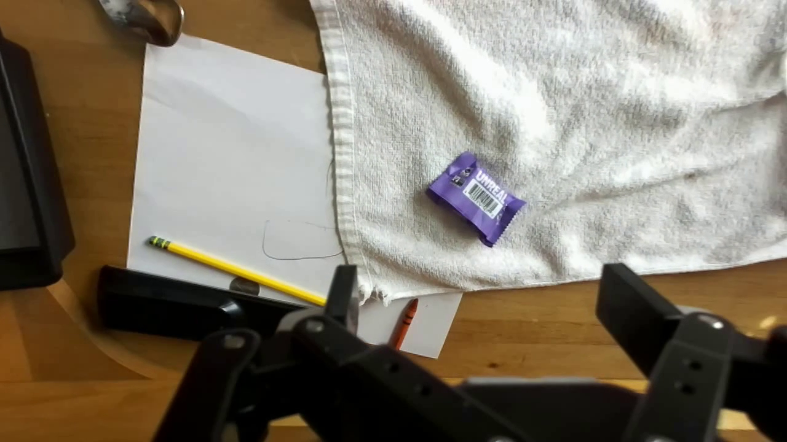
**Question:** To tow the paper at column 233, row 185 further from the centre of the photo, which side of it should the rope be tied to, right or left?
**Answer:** left

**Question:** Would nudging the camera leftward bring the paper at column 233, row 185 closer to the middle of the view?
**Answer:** yes

